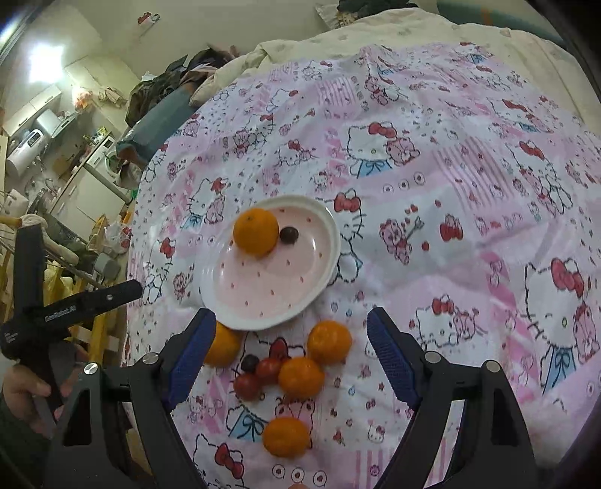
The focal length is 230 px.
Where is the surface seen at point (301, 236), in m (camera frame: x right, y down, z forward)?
(0.014, -0.019, 0.310)

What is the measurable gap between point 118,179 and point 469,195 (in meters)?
1.102

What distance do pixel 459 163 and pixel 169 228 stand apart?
0.508m

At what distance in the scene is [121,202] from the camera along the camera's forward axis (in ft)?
7.111

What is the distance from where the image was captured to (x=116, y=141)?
2.079 metres

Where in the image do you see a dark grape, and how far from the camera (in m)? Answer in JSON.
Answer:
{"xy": [288, 234], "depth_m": 0.308}

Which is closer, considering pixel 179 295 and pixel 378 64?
pixel 179 295

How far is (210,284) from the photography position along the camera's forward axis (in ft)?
1.008

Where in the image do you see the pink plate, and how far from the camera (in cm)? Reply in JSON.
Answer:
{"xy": [263, 297], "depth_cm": 28.4}

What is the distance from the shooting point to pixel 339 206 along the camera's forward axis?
0.300 meters

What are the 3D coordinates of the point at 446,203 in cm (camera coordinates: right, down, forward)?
(17.6, -5.3, 21.7)

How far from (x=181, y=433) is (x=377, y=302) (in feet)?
0.968

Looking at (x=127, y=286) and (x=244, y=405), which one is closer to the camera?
(x=127, y=286)

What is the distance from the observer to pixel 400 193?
256 millimetres

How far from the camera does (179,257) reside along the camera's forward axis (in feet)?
1.231

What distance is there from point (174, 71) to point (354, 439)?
4.010 ft

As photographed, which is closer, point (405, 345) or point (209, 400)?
point (405, 345)

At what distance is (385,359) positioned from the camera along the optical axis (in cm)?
8.7

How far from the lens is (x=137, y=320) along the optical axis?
348 mm
